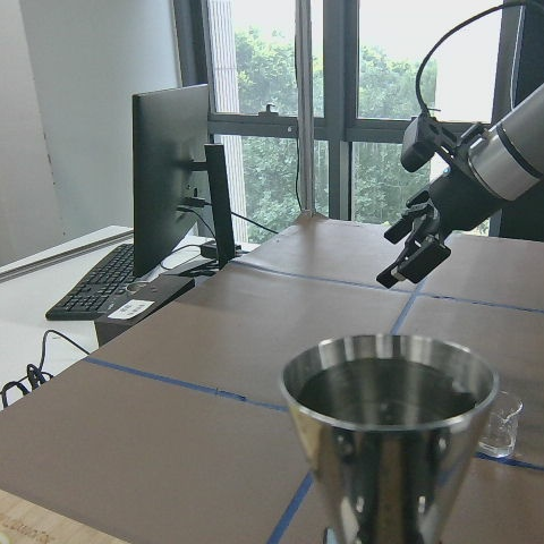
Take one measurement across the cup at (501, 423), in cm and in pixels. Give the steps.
Physical size ≈ 7.6 cm
Edges: (493, 457), (509, 392)
Apparent size = √((509 − 493)² + (457 − 392)²) = 67 px
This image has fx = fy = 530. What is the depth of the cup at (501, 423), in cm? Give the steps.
Depth = focal length × physical size / apparent size = 530 × 7.6 / 67 = 60.1 cm
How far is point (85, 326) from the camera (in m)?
1.06
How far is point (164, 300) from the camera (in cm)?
102.3
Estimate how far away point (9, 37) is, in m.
1.96
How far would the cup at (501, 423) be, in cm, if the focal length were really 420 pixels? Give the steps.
Depth = focal length × physical size / apparent size = 420 × 7.6 / 67 = 47.6 cm
